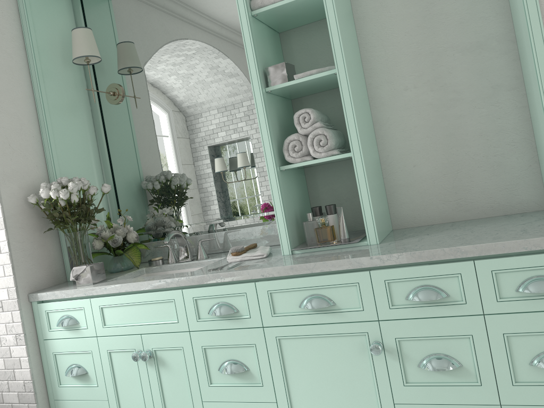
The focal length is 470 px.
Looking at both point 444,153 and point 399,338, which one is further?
point 444,153

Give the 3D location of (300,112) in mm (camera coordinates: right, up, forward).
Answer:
(147, 365, 2390)

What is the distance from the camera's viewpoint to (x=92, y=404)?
8.53 feet

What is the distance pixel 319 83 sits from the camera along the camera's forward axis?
2.47m

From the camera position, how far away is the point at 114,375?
2.53 m

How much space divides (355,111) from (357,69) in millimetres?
352

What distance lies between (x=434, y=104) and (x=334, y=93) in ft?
1.81

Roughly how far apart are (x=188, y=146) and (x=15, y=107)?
1.07 meters

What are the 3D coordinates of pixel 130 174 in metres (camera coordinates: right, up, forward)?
(-0.99, 0.07, 3.29)

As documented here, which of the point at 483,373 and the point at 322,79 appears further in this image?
the point at 322,79

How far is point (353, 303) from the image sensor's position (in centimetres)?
200

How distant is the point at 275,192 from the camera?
2408 millimetres

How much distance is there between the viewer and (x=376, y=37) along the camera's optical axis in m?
2.59

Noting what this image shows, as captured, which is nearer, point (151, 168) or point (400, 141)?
point (400, 141)

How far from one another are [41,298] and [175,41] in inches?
69.9

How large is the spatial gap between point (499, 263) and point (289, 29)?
174 cm

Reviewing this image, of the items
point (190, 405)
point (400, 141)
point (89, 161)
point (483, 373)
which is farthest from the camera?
point (89, 161)

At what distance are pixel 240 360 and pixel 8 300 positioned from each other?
145cm

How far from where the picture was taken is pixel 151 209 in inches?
128

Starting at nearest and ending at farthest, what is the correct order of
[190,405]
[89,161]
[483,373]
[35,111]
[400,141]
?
1. [483,373]
2. [190,405]
3. [400,141]
4. [35,111]
5. [89,161]

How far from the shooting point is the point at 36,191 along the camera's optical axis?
2901mm

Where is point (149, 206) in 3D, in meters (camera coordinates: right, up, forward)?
(-0.84, -0.16, 3.25)

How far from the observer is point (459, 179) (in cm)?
248
